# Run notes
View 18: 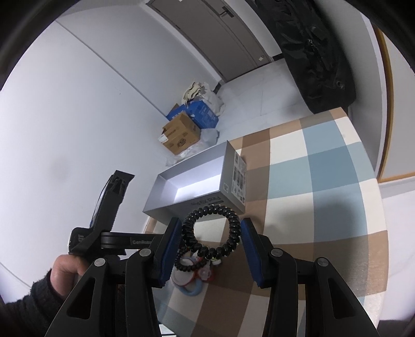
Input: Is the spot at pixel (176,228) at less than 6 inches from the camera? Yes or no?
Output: yes
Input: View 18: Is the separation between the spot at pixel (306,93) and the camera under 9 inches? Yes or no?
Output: no
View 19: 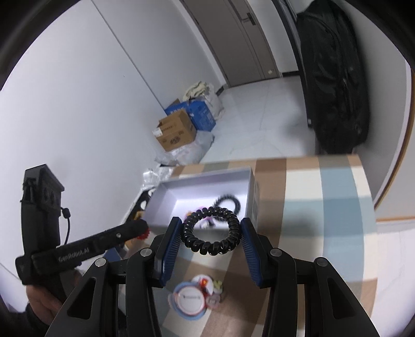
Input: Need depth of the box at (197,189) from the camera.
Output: 11.6 inches
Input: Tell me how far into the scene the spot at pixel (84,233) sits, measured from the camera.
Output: 28.0 inches
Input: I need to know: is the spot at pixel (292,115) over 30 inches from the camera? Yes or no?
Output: yes
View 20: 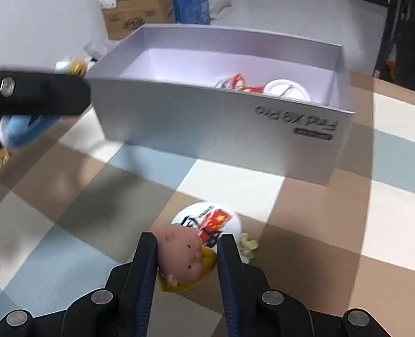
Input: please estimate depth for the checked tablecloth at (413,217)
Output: 6.3 inches
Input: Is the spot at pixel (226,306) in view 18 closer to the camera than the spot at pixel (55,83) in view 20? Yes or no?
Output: no
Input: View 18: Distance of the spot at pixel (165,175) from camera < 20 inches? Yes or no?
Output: yes
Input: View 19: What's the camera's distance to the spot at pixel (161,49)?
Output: 46.3 inches
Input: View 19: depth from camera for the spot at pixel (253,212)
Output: 8.2 inches
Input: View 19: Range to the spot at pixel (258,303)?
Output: 5.8 inches
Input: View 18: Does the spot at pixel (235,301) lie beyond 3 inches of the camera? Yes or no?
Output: yes
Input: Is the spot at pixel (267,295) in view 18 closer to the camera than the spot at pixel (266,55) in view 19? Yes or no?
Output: yes
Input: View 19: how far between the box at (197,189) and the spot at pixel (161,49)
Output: 66.6 inches
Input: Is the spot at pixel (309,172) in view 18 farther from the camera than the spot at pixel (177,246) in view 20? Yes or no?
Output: yes
